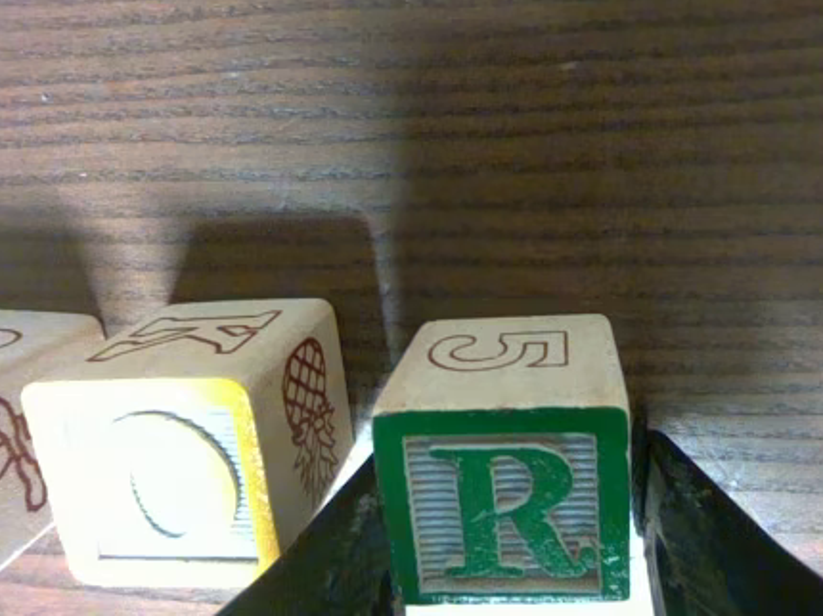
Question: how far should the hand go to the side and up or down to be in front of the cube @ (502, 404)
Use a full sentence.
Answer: Aligning the claw with the cube @ (502, 404) in the end effector's frame takes 0.00 m to the left and 0.03 m up.

